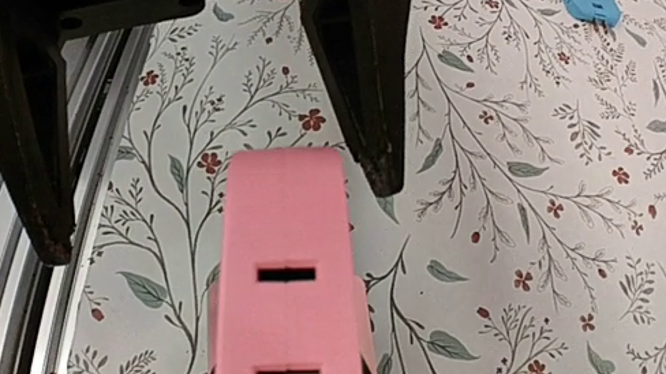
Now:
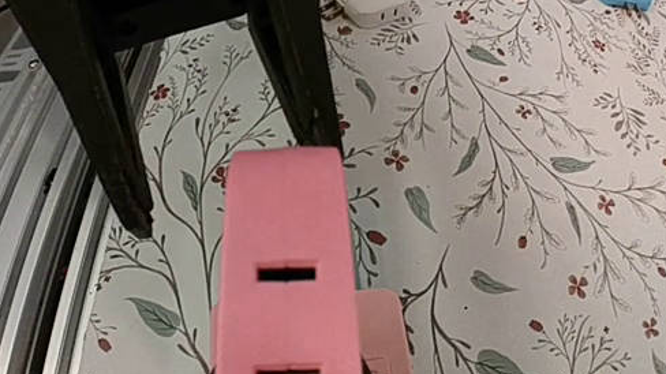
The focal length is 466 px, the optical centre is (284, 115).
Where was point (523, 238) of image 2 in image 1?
[476, 233]
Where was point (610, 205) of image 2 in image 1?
[559, 209]
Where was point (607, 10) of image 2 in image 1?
[576, 24]
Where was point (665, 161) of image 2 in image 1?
[614, 172]
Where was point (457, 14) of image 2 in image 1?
[432, 19]
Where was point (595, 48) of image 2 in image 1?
[560, 60]
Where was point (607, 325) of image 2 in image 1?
[548, 317]
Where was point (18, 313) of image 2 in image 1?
[15, 282]
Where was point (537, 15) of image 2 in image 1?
[507, 25]
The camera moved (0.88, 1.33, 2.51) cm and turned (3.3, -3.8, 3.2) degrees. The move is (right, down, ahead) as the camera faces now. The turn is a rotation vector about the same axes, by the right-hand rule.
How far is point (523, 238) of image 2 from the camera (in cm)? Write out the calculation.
Same point in image 1: (476, 233)
Lens distortion: too large to triangulate
Depth ≈ 23.3 cm
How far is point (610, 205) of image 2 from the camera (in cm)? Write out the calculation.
Same point in image 1: (559, 209)
Lens distortion: too large to triangulate
Depth ≈ 23.8 cm
